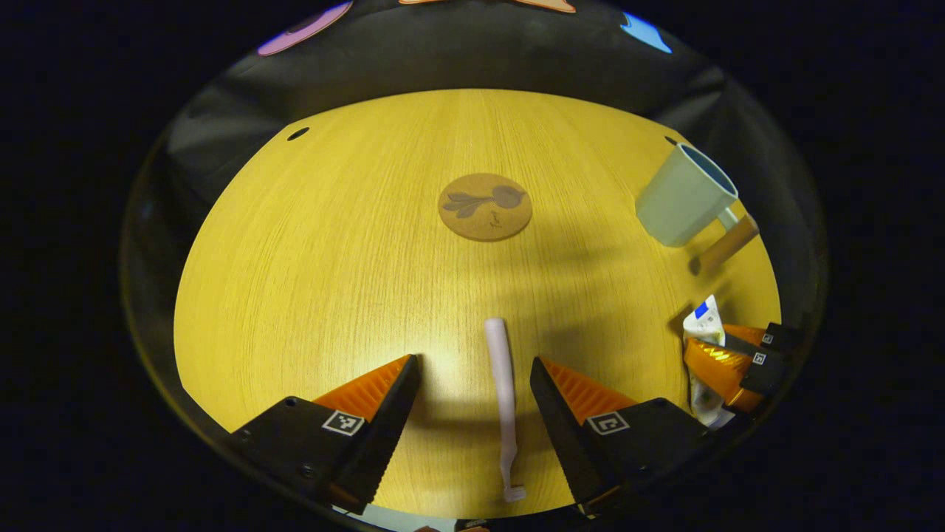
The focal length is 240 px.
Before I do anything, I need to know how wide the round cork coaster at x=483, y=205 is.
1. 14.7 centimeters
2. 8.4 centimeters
2

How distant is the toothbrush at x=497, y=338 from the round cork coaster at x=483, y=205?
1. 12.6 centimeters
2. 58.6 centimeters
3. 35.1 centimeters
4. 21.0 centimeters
1

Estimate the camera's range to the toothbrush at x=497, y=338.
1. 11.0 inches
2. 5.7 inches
2

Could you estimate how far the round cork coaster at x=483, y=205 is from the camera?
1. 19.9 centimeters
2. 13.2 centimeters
1

